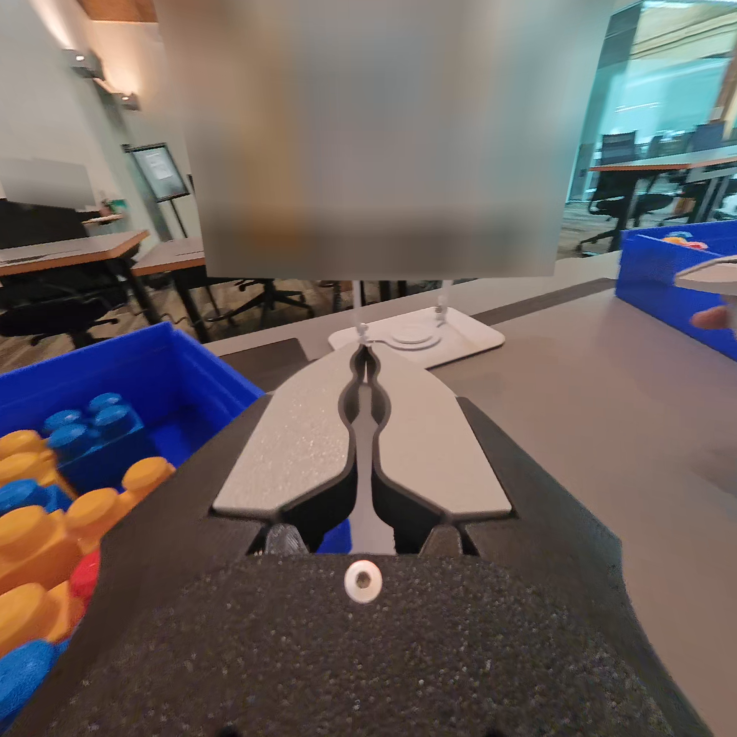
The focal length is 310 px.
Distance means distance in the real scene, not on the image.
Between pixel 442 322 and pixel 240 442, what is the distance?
45.2 centimetres

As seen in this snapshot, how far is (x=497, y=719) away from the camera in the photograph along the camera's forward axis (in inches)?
1.46

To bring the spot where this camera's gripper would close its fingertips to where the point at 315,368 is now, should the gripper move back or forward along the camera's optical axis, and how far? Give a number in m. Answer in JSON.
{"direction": "back", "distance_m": 0.037}

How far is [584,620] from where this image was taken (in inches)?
1.91

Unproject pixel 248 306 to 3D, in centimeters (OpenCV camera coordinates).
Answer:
(-91.0, -47.2, 235.3)

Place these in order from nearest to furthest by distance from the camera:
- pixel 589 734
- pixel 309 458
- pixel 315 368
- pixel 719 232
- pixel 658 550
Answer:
pixel 589 734
pixel 309 458
pixel 315 368
pixel 658 550
pixel 719 232

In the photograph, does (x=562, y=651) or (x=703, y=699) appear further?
(x=703, y=699)

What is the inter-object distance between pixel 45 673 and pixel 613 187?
4005 mm

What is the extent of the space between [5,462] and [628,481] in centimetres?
47.0

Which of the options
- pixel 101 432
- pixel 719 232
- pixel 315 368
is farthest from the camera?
pixel 719 232

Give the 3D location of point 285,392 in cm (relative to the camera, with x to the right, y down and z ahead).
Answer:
(-2.6, 0.7, 9.5)

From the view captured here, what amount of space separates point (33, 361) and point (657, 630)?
3.30 meters

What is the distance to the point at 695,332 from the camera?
1.279ft

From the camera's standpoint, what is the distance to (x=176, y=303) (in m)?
3.08

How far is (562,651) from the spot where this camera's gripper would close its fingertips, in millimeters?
115

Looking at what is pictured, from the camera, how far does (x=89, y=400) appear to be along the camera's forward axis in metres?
0.30

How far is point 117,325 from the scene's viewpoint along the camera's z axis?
8.786ft

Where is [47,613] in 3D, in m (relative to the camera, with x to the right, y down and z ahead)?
(-0.159, 0.122, 0.154)

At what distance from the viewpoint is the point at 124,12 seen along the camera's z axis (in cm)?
428.0

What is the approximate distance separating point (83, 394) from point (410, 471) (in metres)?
0.37

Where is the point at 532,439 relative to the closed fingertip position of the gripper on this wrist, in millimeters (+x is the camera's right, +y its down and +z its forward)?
(150, 74, 137)

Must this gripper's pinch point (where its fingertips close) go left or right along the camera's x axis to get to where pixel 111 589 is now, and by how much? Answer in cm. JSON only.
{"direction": "left", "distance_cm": 4.1}

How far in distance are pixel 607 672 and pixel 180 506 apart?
0.244 feet

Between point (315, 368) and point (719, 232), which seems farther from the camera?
point (719, 232)

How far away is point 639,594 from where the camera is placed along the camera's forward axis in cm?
17.8

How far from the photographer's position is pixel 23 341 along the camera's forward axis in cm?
259.2
